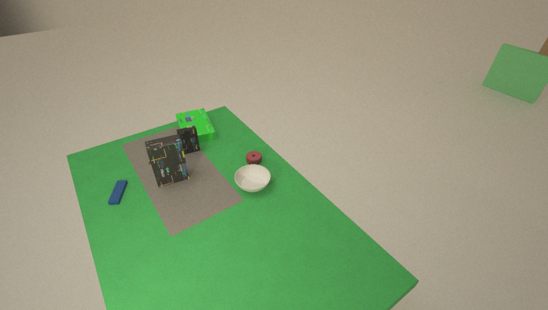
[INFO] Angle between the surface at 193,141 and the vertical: 0 deg
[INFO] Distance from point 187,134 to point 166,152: 16.0 centimetres
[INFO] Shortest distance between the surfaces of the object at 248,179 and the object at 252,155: 3.6 centimetres
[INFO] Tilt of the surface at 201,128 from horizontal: 0 deg
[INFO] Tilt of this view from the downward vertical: 51 deg
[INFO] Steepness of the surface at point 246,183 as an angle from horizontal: 0 deg
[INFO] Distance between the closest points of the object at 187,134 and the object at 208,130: 2.2 centimetres
